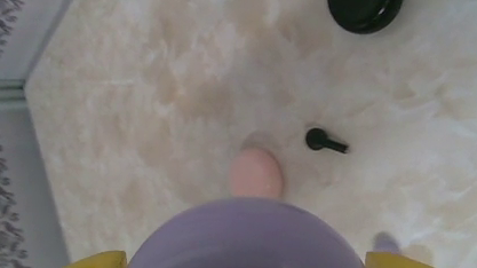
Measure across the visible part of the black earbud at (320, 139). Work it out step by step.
Actual span ≈ 2.3 cm
Opposite edges: (305, 138), (339, 141)
Span in the image = sqrt((339 - 305)^2 + (141 - 138)^2) = 34 px
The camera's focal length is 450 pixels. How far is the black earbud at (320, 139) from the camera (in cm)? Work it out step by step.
Depth = focal length * actual span / span in the image = 450 * 2.3 / 34 = 30.4 cm
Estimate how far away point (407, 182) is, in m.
0.276
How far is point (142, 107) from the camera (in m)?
0.484
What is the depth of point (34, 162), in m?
0.760
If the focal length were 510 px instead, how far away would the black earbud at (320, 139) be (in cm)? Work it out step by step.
Depth = focal length * actual span / span in the image = 510 * 2.3 / 34 = 34.5 cm
